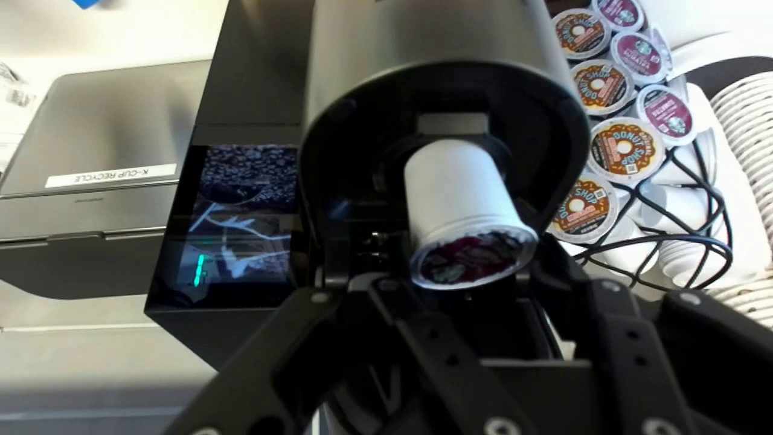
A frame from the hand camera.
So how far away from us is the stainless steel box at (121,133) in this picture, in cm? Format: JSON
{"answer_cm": 42.8}
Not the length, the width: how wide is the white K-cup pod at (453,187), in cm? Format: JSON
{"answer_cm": 3.5}
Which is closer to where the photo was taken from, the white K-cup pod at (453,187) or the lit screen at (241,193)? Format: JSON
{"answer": "white K-cup pod"}
